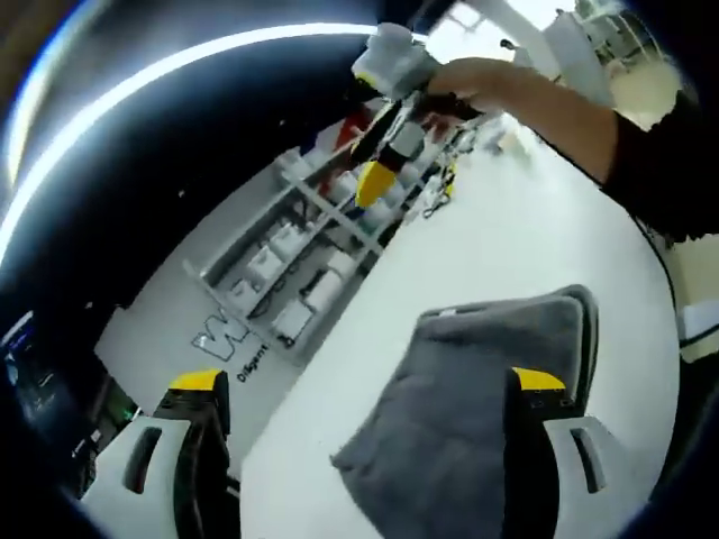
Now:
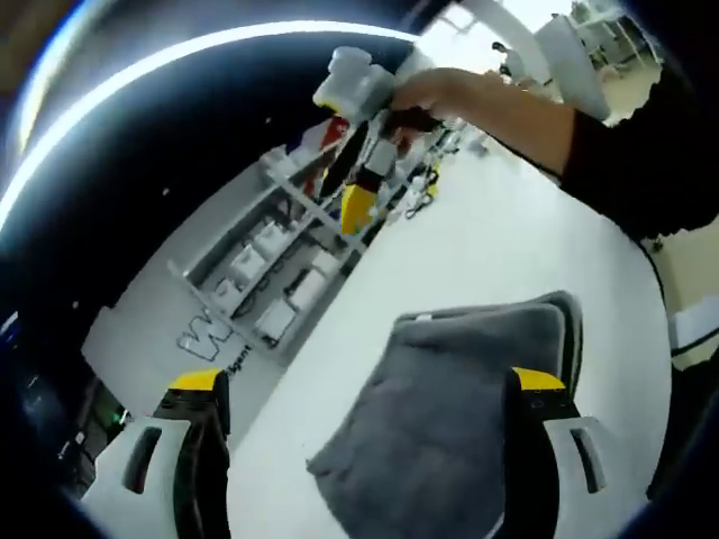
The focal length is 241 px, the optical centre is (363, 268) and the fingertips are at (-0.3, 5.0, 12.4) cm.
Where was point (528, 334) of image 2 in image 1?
[549, 326]
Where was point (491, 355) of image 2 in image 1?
[514, 347]
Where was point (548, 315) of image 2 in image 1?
[568, 308]
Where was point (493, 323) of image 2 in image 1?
[516, 316]
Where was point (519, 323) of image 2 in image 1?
[540, 316]
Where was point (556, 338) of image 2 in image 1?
[575, 331]
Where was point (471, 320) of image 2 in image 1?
[494, 313]
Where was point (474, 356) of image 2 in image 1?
[499, 348]
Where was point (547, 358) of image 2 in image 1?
[567, 348]
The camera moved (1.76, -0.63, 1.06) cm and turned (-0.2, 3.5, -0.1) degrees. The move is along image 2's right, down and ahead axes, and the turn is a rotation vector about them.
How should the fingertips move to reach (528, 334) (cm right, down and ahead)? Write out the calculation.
Same point in image 1: (549, 326)
Lens distortion: too large to triangulate
Estimated depth ~ 20.9 cm
Right of the camera ~ 17.9 cm
Down from the camera ~ 7.1 cm
From the fingertips = (right, down, depth) - fingertips = (17.9, 7.1, 20.9) - (-0.3, 5.0, 12.4) = (18.2, 2.1, 8.5) cm
Between the fingers? no
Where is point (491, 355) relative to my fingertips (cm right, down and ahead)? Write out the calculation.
Same point in image 1: (514, 347)
Lens distortion: too large to triangulate
Estimated depth ~ 24.0 cm
Right of the camera ~ 15.0 cm
Down from the camera ~ 10.1 cm
From the fingertips = (right, down, depth) - fingertips = (15.0, 10.1, 24.0) - (-0.3, 5.0, 12.4) = (15.3, 5.1, 11.6) cm
Between the fingers? no
